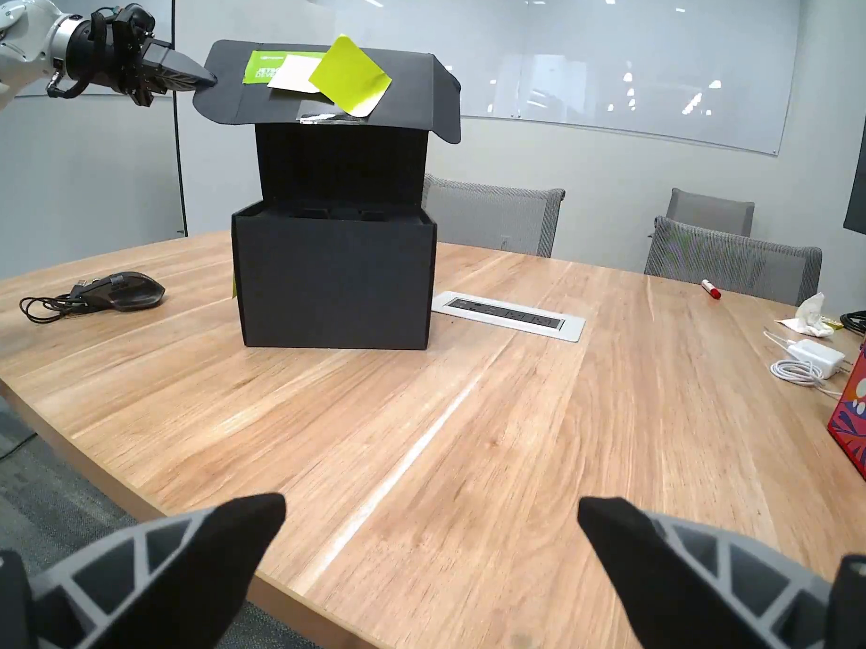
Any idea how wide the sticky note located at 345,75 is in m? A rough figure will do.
I'd put it at 0.08m.
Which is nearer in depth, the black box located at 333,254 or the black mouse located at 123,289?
It looks like the black box is nearer.
